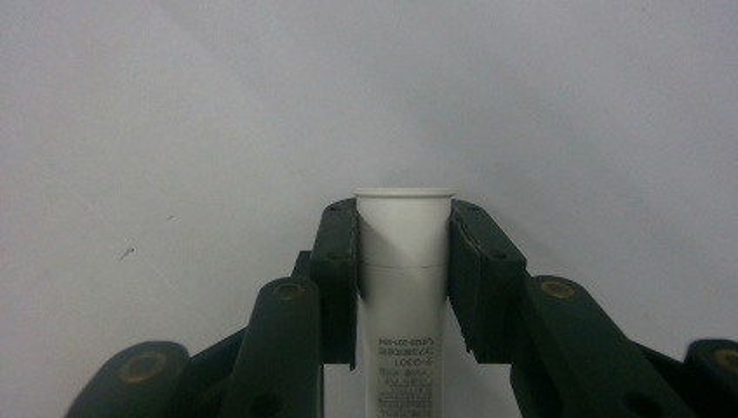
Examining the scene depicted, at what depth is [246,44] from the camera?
0.425 feet

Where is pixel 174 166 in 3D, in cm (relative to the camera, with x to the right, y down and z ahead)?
(-6.6, -1.4, 12.8)

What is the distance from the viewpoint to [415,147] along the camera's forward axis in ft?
0.410

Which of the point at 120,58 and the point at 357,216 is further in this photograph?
the point at 120,58

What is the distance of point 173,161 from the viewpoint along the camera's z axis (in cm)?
12.8

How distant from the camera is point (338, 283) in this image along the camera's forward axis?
0.073m

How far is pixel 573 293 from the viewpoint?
68 mm

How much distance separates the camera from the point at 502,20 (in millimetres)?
126

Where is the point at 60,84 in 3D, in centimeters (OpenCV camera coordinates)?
(-10.8, -4.3, 13.2)

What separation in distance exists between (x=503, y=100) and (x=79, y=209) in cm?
14.9

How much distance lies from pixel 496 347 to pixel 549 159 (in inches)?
2.84

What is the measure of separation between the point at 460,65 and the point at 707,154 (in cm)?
8.4

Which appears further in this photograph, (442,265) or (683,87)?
(683,87)

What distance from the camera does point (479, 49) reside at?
0.126m

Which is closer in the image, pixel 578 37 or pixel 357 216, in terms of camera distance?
pixel 357 216

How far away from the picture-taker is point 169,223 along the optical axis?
12.7cm

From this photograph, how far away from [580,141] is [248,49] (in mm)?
115

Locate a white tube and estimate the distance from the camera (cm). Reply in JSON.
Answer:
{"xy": [402, 262], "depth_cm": 8.8}
